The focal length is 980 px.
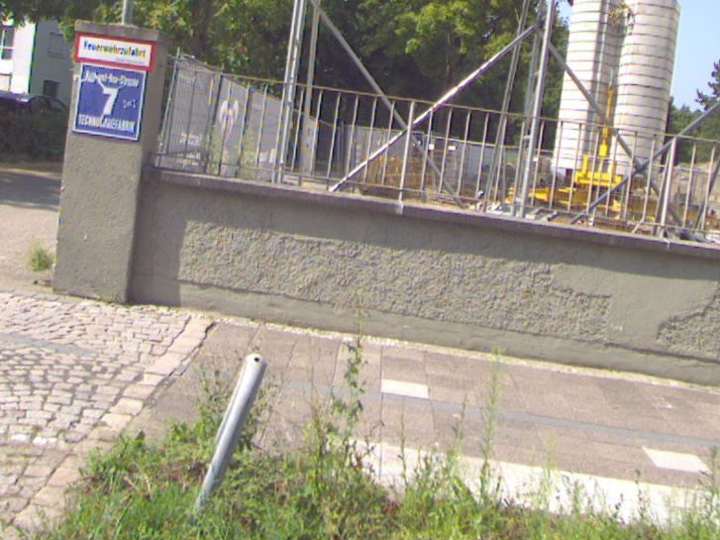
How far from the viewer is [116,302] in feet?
23.5

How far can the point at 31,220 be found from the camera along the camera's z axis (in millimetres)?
11600

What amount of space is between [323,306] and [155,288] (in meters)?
1.27

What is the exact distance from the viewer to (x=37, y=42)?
203 feet

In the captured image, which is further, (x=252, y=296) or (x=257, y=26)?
(x=257, y=26)

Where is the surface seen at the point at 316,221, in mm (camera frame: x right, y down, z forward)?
(-329, -353, 7222)

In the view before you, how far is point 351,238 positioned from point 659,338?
2.34 metres

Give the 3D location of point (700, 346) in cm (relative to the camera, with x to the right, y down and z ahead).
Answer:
(245, 52, 724)

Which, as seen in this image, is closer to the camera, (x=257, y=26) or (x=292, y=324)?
(x=292, y=324)

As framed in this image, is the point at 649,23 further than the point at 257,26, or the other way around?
the point at 257,26

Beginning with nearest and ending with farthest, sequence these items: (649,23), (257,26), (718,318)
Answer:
(718,318) < (649,23) < (257,26)

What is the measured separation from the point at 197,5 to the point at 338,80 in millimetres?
14254

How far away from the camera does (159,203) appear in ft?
23.8

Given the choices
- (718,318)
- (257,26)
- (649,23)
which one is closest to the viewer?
(718,318)

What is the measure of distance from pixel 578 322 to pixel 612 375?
419 mm

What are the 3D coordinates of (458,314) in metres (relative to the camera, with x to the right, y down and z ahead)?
(0.71, 0.30, 7.26)

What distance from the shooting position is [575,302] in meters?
7.23

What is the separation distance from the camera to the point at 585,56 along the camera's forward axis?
93.4 ft

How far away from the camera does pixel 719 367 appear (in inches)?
285

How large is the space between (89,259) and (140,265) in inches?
14.4

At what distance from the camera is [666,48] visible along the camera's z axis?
27.7 metres

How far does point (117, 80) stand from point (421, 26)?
2608 centimetres

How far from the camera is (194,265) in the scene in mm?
7288
